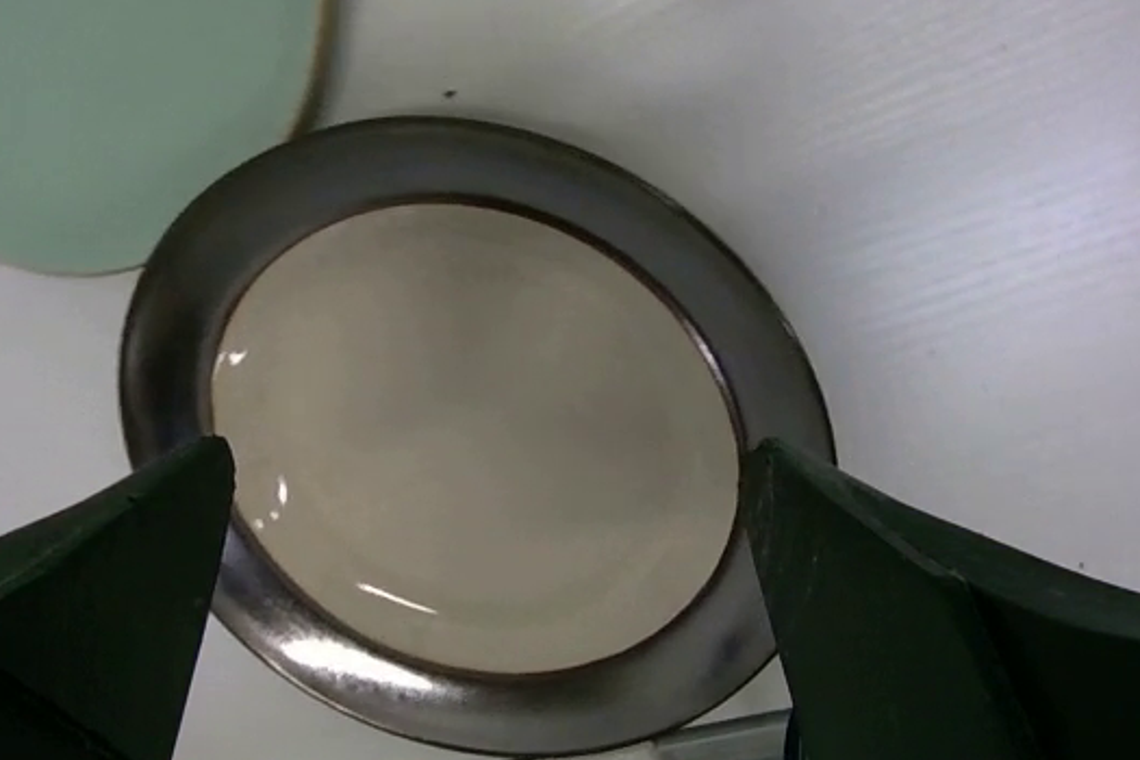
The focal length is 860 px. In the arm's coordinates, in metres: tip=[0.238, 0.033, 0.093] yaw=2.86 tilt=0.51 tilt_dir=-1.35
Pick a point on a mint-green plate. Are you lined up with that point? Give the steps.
Mint-green plate: pixel (109, 35)
Going straight down, the gripper lands at: (580, 264)
Error right in the picture ≈ -0.143 m
Error up in the picture ≈ 0.059 m
Picture right, in the arm's axes = (cos(yaw), sin(yaw)) = (cos(2.86), sin(2.86)) = (-0.961, 0.278)
Picture up, in the arm's axes = (-sin(yaw), cos(yaw)) = (-0.278, -0.961)
Move = error right × picture right + error up × picture up = -0.143 × (-0.961, 0.278) + 0.059 × (-0.278, -0.961) = (0.121, -0.096) m
Target = tip + move = (0.238, 0.033) + (0.121, -0.096) = (0.359, -0.063) m
Distance to move = √(0.121² + (-0.096)²) = 0.154 m
Lined up (within 0.02 m)? 0.154 ≥ 0.02, so no
